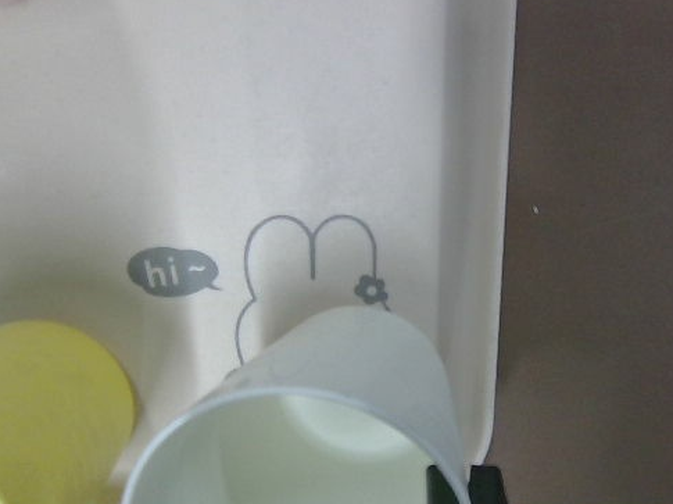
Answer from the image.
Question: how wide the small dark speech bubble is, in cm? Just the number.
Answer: 1.5

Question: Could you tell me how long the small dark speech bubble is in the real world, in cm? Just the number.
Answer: 2.8

